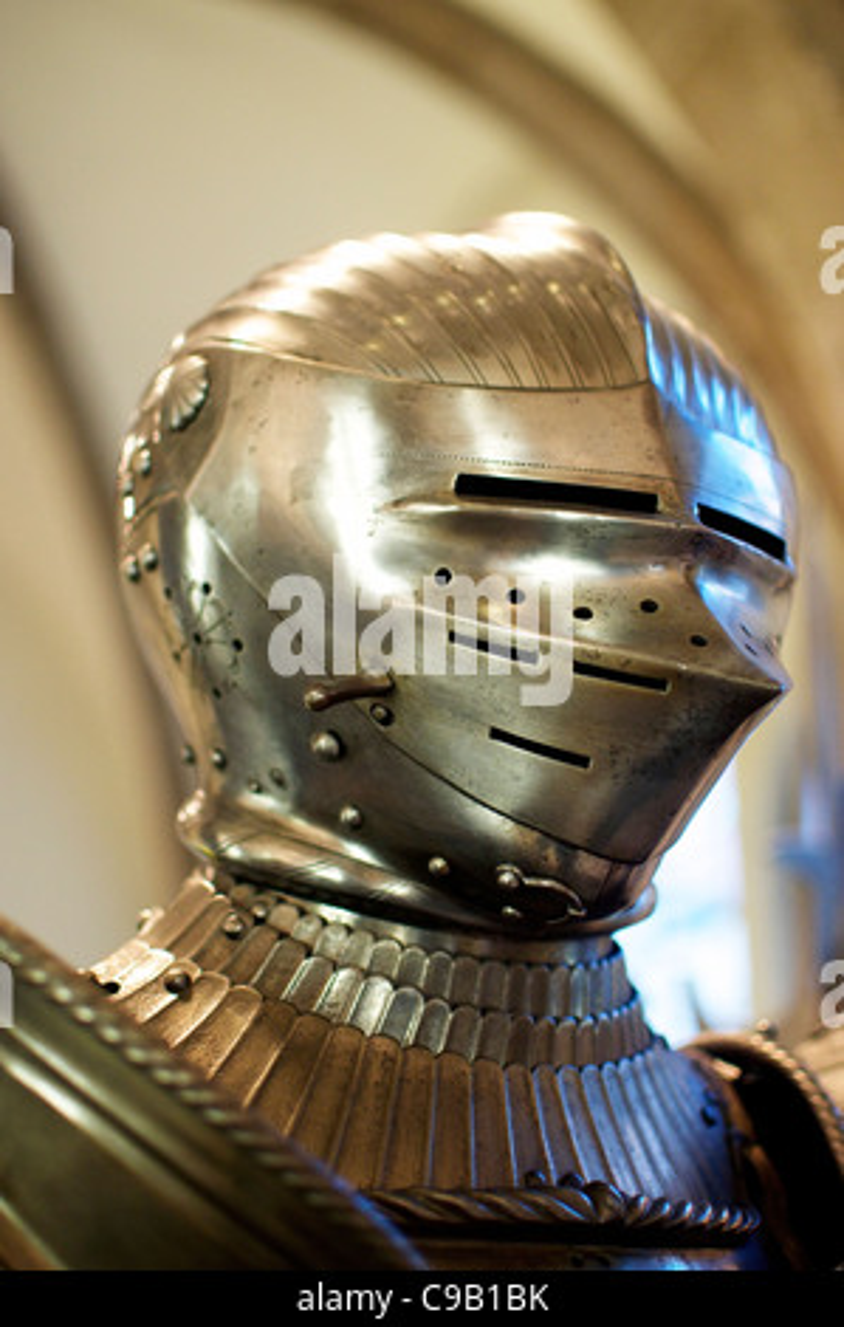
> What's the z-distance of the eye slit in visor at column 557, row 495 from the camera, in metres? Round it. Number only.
0.85
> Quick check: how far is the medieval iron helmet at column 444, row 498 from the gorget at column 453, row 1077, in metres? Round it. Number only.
0.23
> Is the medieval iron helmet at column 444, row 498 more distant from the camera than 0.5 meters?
Yes.
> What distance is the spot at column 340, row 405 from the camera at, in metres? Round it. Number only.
0.86
